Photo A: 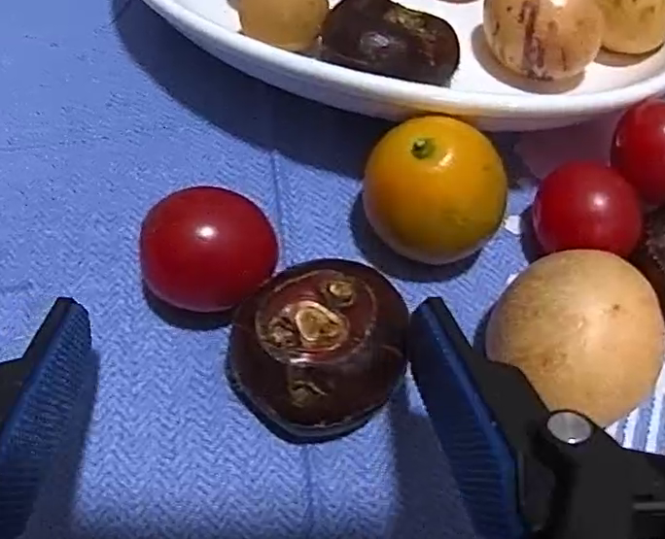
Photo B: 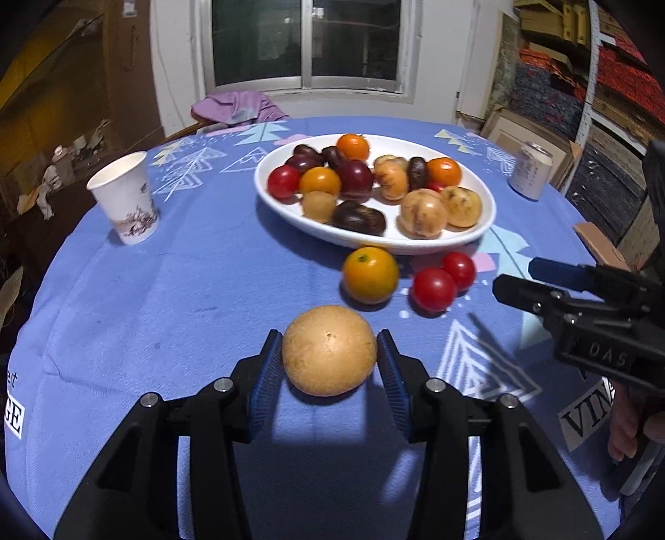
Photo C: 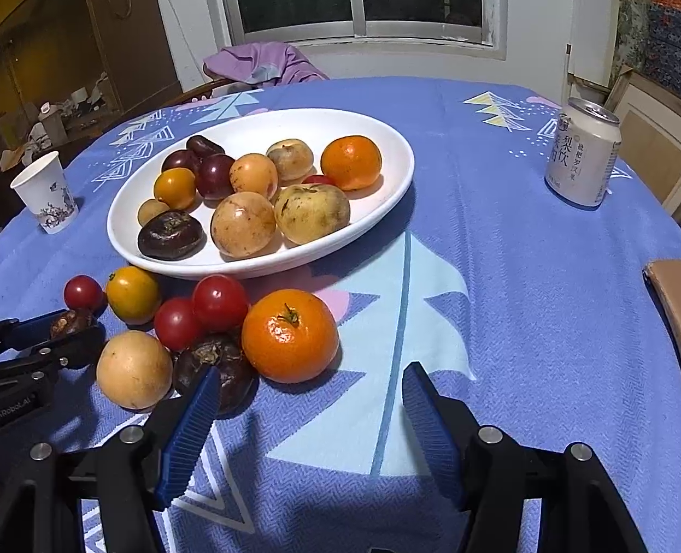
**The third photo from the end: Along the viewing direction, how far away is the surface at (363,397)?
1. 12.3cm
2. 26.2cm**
1

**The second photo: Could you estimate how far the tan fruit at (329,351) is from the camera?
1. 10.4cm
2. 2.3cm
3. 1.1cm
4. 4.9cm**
1

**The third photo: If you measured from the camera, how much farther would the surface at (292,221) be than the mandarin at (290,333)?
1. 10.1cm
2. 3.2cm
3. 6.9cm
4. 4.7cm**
4

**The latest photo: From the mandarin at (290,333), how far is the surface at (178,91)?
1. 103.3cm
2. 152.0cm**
2

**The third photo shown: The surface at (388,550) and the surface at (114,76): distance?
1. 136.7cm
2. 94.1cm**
1

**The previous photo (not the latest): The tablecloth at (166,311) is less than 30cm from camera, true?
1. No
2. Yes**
2

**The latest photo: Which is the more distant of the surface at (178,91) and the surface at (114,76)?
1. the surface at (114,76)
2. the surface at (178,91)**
2

